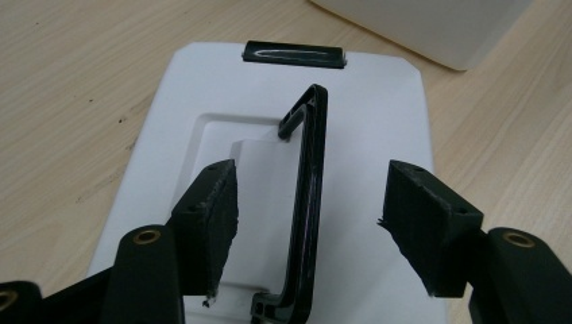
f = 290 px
Depth to point (89, 61), please. Report lengths in cm. Leave out the unit.
24
how far apart point (255, 162) and the glossy black handle at (306, 203)
Report lengths in cm. Leave out the unit.
7
what depth is the glossy black handle at (306, 203) at
Report lengths in cm. Leave out the unit.
11
Estimate, in the real 3D scene, the distance from the black latch at (293, 54) to point (89, 61). Report lengths in cm. Leave out the unit.
18
Depth of the black latch at (293, 54) from the viewer? Report lengths in cm. Leave out the unit.
20
camera to point (61, 195) distance pls
Report lengths in cm. Leave out the unit.
19
Compute the depth of point (130, 58) in camera coordinates. Report lengths in cm. Leave out the unit.
24
